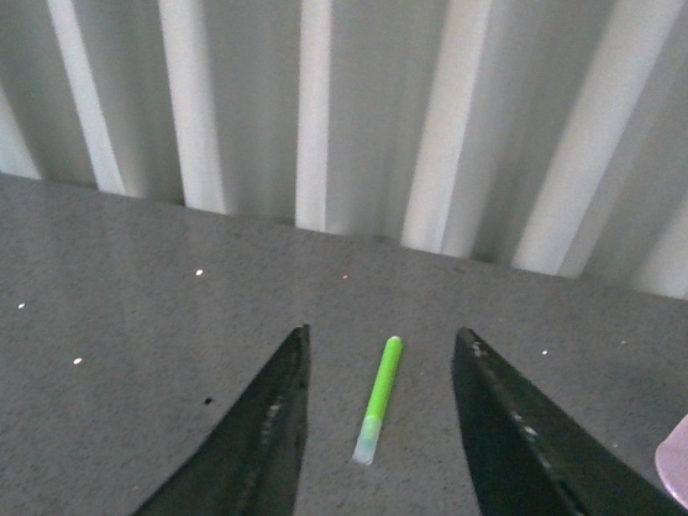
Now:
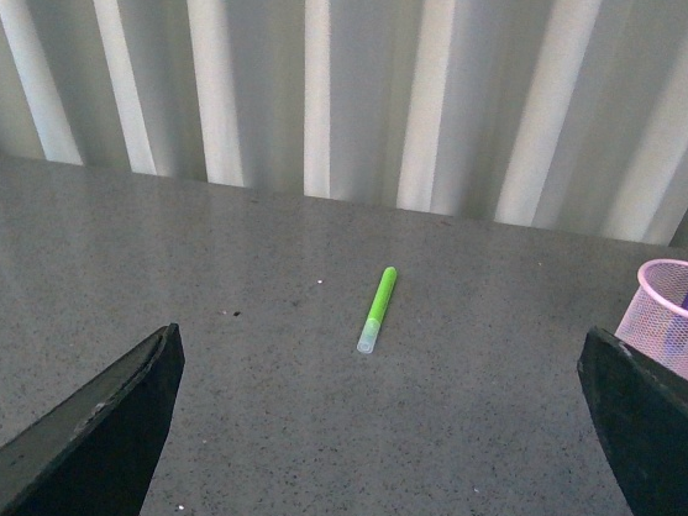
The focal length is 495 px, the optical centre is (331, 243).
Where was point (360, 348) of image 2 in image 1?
[356, 459]
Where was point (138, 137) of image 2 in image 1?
[104, 153]
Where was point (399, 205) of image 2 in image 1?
[404, 243]
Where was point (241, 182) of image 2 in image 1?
[223, 208]
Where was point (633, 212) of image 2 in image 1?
[675, 265]
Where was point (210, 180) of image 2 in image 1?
[188, 205]
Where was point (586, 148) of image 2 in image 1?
[627, 191]
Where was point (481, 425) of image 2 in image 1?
out of view
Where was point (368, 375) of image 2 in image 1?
[367, 502]
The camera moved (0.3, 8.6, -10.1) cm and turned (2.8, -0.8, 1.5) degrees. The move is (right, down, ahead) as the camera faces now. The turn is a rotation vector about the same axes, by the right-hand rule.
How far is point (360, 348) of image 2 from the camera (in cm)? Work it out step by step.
Match in image 1: (356, 459)
Lens distortion: small
Corrected for the turn = (356, 459) rotated by (-2.8, 0.8, -1.5) degrees = (370, 488)
Shift in y = 488 - 348 = 140 px
Pixels from centre = 488 - 243 = 245 px
Depth = (focal length * move down - pixels from centre * move ahead) / shift = (495 * 8.6 - 245 * (-10.1)) / 140 = (4257 - (-2474.5)) / 140 = 6731.5 / 140 = 48.1 cm
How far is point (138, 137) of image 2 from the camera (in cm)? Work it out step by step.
Match in image 1: (104, 153)
Lens distortion: small
Corrected for the turn = (104, 153) rotated by (-2.8, 0.8, -1.5) degrees = (112, 184)
Shift in y = 184 - 137 = 47 px
Pixels from centre = 184 - 243 = -59 px
Depth = (focal length * move down - pixels from centre * move ahead) / shift = (495 * 8.6 - (-59) * (-10.1)) / 47 = (4257 - 595.9) / 47 = 3661.1 / 47 = 77.9 cm
